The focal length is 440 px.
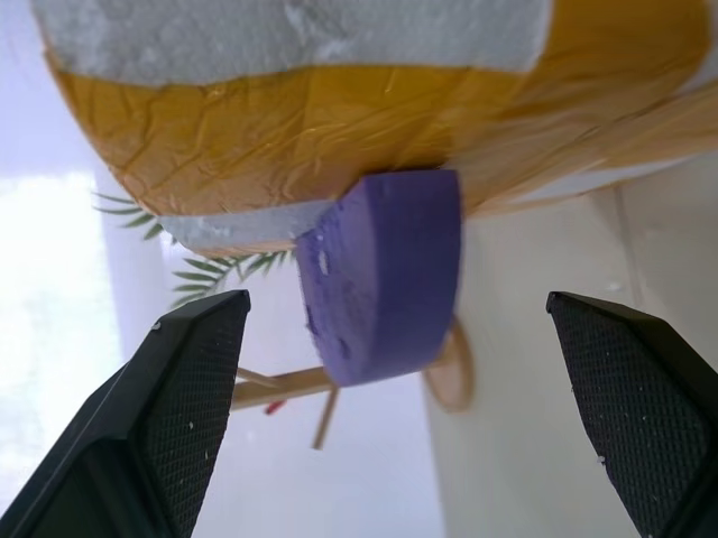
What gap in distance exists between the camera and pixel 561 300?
0.100 meters

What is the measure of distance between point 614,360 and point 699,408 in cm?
1.9

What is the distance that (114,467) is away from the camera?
0.059 m

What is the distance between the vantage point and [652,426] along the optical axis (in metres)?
0.070

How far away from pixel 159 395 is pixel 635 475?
3.08 inches

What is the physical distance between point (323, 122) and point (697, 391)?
67 mm

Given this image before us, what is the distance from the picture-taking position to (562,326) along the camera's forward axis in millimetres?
101

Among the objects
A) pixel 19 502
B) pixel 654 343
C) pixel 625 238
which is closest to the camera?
pixel 19 502

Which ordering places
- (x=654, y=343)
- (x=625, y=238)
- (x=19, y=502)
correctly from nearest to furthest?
1. (x=19, y=502)
2. (x=654, y=343)
3. (x=625, y=238)

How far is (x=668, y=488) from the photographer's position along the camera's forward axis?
2.59 inches

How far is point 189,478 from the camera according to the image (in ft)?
0.230

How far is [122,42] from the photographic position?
0.067 meters

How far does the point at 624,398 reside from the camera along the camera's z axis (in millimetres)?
77

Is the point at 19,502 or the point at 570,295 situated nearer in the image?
the point at 19,502

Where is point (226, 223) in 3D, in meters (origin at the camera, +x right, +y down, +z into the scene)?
(-0.031, -0.011, 0.103)

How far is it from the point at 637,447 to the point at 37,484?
88mm

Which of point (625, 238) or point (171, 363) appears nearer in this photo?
point (171, 363)

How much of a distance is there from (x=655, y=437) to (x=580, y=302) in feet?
0.104

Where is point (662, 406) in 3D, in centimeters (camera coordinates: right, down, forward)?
(4.7, 2.1, 6.8)

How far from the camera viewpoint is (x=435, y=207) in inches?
3.11

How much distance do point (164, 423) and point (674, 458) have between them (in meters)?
0.076

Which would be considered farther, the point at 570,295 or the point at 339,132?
the point at 570,295

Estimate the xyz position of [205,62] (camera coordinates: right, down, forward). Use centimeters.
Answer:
(-2.4, -3.2, 6.8)
